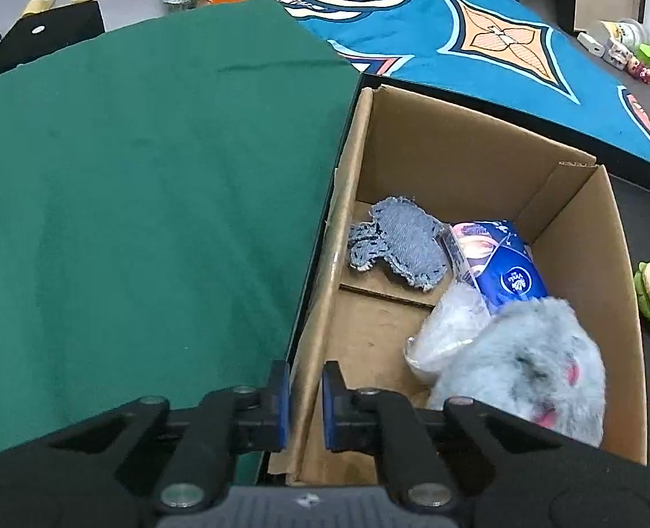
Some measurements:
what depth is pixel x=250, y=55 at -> about 38 cm
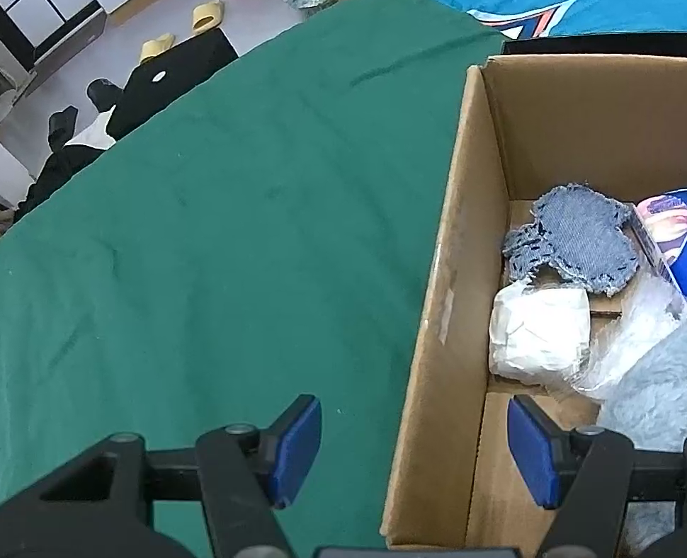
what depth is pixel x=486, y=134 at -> about 21 cm
